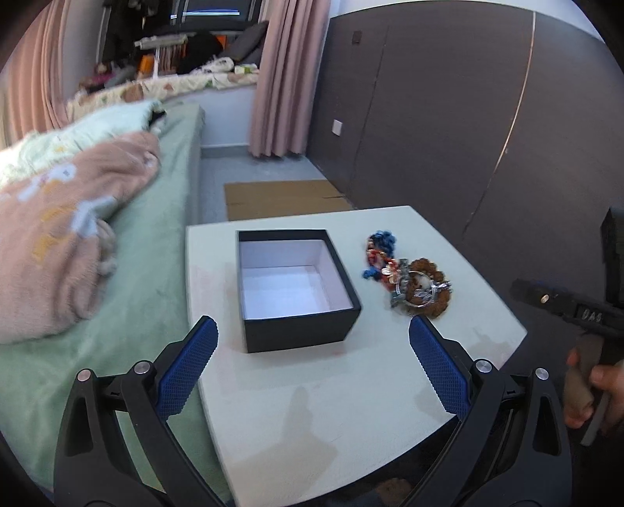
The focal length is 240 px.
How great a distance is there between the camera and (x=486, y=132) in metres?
0.548

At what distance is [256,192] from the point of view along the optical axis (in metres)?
1.327

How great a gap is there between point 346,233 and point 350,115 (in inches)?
44.44

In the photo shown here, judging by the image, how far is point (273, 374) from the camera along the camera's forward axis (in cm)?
20.0

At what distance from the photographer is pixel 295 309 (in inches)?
10.28

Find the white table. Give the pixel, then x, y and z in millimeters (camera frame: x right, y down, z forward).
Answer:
(312, 390), at (1, 129, 194)

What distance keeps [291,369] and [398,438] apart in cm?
12.6

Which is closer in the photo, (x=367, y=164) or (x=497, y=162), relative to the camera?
(x=497, y=162)

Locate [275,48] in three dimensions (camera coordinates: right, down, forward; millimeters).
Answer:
(-230, -1284, 1113)

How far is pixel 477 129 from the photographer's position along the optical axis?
58.1cm

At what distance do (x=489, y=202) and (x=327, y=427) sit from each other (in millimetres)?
769

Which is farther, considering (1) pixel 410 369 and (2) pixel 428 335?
(1) pixel 410 369

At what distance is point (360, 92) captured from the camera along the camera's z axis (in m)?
1.091

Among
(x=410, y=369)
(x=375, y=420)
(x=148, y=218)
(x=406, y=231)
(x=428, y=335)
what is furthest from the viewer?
(x=406, y=231)

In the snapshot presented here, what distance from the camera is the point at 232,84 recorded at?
129.5 cm

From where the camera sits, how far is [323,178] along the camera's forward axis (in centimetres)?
159.8

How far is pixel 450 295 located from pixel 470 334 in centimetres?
6.6

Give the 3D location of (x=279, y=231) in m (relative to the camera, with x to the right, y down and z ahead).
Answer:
(-0.037, -0.021, 0.269)

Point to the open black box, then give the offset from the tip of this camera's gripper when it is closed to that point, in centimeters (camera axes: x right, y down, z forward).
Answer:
(298,289), offset (-1.5, 1.1, 15.4)
